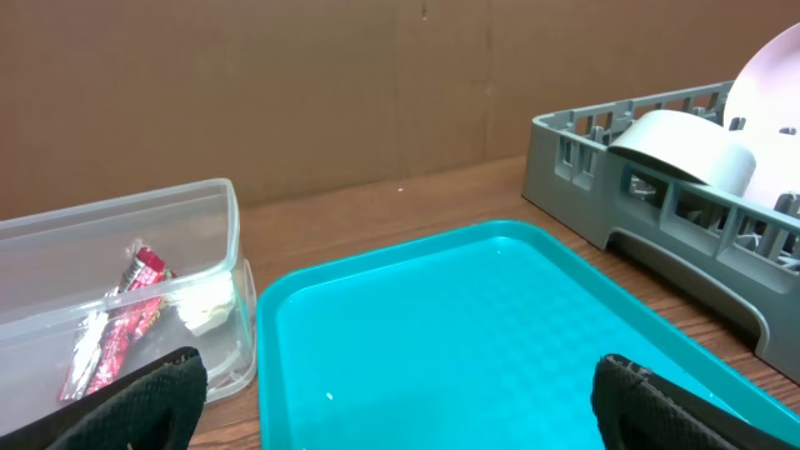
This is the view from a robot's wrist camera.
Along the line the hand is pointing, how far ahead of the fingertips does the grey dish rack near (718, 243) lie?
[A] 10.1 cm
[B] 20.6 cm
B
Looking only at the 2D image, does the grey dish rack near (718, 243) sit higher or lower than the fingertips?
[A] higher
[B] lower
A
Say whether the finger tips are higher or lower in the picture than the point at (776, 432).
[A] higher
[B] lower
A
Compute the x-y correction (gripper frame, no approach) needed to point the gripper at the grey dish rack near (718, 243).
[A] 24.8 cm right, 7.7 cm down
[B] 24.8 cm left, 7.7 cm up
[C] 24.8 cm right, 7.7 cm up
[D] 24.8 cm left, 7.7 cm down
A
